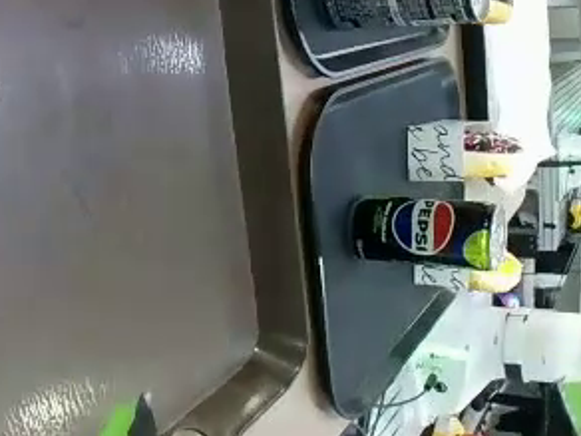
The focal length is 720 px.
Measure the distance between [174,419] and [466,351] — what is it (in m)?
0.75

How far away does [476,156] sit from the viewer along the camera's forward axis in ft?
2.18

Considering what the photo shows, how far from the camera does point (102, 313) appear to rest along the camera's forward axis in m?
0.33

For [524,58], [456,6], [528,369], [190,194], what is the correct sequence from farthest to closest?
[528,369] → [524,58] → [456,6] → [190,194]

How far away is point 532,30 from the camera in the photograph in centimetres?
85.7

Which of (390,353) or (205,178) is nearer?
(205,178)

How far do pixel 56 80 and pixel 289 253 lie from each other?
0.20 metres

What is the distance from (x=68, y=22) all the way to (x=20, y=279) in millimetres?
112

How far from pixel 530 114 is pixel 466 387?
43.6 cm

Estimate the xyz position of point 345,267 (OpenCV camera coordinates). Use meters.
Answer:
(0.042, 0.038, 0.551)

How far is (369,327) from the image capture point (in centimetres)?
59.8

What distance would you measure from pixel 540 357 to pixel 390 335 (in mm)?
441

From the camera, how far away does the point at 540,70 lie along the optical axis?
2.978 ft

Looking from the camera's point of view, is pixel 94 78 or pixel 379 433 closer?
pixel 94 78

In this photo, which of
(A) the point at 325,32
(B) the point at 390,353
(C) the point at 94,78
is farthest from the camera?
(B) the point at 390,353

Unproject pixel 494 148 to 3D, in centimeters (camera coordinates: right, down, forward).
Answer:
(18.8, -6.4, 64.2)

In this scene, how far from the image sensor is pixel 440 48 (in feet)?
2.39

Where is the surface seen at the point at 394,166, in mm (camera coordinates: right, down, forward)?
(93, -46, 635)

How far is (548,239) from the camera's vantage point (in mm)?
2397

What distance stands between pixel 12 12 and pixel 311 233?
280mm

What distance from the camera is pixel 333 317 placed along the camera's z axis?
1.758 feet

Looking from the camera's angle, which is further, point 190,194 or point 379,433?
point 379,433

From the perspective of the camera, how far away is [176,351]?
0.38 meters
